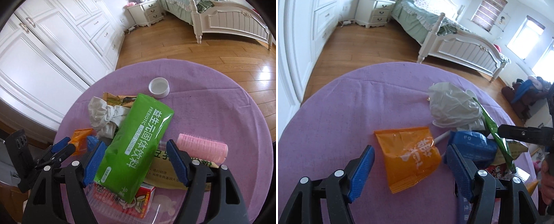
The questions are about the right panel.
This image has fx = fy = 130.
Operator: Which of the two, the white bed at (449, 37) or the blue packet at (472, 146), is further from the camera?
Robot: The white bed.
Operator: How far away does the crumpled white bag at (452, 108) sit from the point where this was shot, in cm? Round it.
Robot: Roughly 17 cm.
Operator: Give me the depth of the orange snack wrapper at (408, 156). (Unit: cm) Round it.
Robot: Roughly 12 cm.
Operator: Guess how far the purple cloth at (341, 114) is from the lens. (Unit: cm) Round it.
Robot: Roughly 14 cm.
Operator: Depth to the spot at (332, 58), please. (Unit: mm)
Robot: Roughly 1040 mm.
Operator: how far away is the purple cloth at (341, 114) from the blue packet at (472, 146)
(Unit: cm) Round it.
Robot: Roughly 17 cm.
